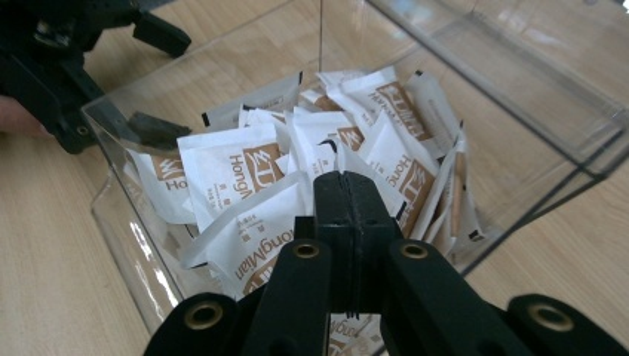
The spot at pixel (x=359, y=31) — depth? Roughly 18.6 cm
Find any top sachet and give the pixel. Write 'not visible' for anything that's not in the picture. (x=245, y=238)
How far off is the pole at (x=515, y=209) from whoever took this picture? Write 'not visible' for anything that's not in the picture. not visible
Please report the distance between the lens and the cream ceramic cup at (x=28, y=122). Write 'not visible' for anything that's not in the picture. not visible
